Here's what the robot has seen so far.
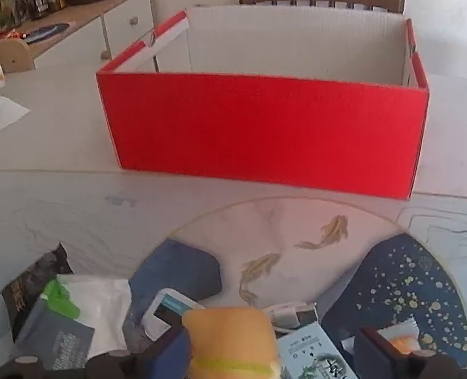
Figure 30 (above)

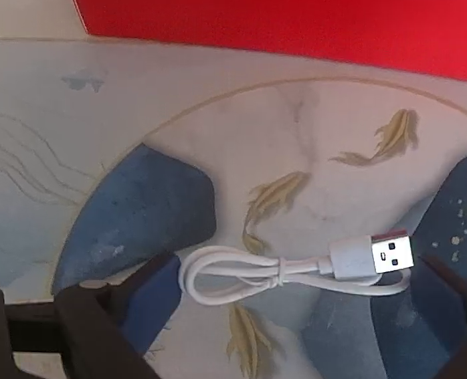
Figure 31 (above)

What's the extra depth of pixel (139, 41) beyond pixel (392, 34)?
2.9 inches
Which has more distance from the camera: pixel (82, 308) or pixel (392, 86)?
pixel (392, 86)
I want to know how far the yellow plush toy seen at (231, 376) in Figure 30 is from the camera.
7.1 inches
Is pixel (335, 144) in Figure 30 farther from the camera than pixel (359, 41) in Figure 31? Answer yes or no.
yes
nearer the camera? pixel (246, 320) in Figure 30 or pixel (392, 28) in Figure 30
pixel (246, 320) in Figure 30
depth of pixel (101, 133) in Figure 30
19.1 inches
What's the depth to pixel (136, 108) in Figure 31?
10.9 inches
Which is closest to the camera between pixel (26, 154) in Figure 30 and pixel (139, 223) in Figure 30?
pixel (139, 223) in Figure 30
